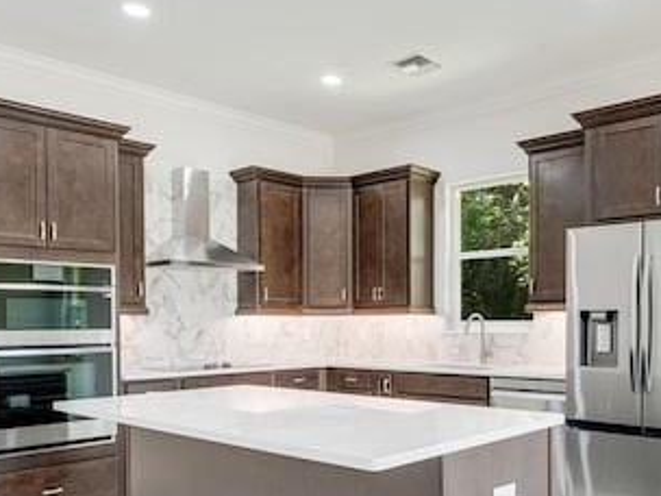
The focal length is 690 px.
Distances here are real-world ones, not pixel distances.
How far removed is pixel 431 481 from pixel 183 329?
3907 millimetres

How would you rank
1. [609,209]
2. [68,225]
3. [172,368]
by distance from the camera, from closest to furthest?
[609,209]
[68,225]
[172,368]

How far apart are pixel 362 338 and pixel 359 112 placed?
6.39ft

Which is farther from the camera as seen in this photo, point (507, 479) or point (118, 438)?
point (118, 438)

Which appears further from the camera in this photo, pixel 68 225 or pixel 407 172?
pixel 407 172

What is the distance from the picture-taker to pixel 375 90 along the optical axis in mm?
5310

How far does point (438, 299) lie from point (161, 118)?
8.20 ft

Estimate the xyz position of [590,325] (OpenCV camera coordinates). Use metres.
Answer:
(1.43, 0.42, 3.62)

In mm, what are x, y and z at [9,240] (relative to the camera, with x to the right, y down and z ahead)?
(-1738, -12, 4274)

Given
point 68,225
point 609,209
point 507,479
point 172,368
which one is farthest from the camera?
point 172,368

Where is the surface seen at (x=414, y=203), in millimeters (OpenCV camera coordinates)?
(684, -348, 5576)

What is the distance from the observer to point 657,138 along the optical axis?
3557 mm

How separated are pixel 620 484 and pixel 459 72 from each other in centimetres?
292

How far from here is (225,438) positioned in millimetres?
2153

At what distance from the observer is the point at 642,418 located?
3.30 meters

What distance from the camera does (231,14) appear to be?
4146 mm

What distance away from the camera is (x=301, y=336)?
625cm

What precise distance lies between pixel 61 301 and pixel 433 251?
2719 mm

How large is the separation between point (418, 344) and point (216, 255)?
5.87 feet

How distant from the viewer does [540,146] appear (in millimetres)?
4594

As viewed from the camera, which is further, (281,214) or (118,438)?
(281,214)

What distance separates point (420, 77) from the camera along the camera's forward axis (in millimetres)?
4978

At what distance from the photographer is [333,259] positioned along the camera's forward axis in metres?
5.93
